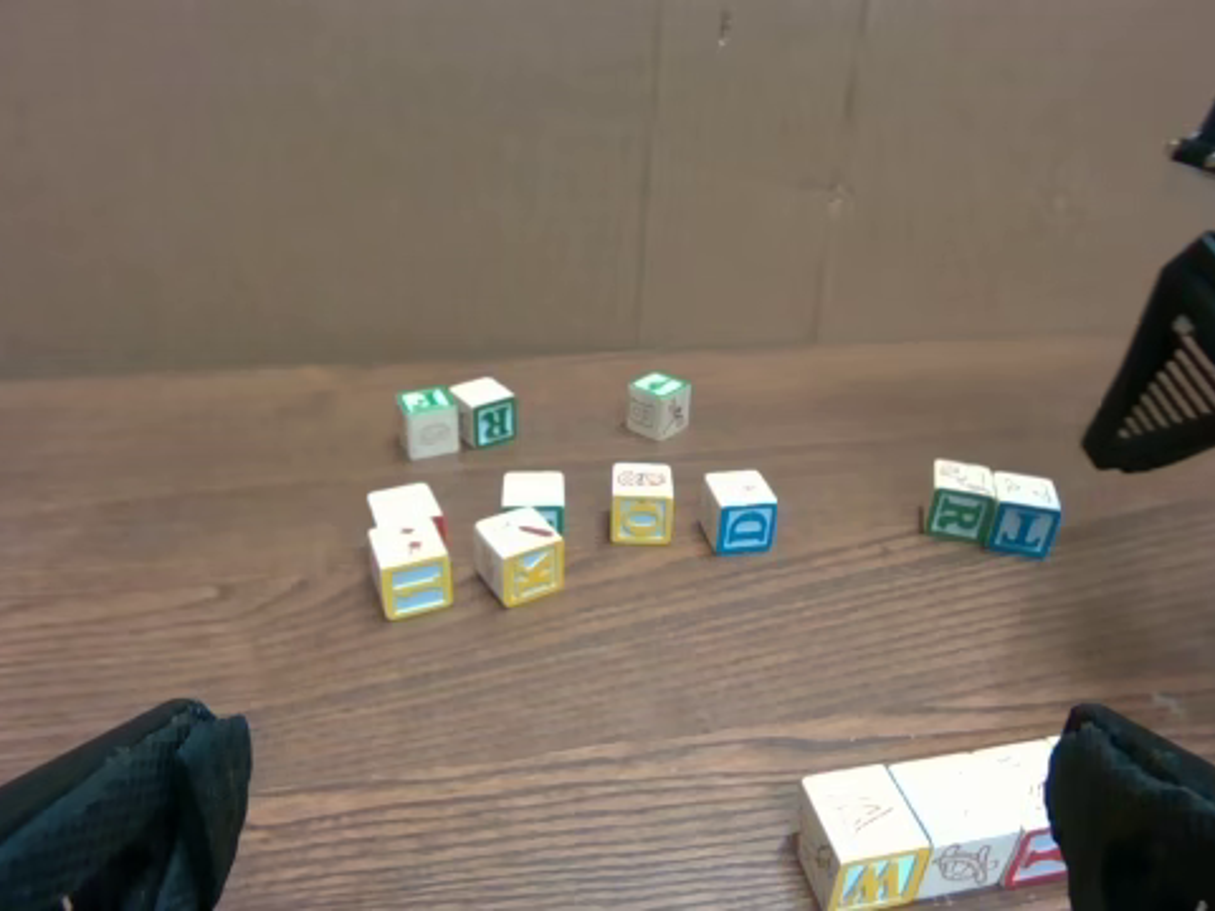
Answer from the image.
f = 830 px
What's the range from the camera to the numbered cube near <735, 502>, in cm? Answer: The numbered cube near <735, 502> sits about 40.4 cm away.
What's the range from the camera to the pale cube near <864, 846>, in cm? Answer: The pale cube near <864, 846> sits about 24.3 cm away.
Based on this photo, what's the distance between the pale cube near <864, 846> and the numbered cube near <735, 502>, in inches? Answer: My estimate is 7.4 in.
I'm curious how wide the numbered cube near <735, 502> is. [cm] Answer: Probably around 3.6 cm.
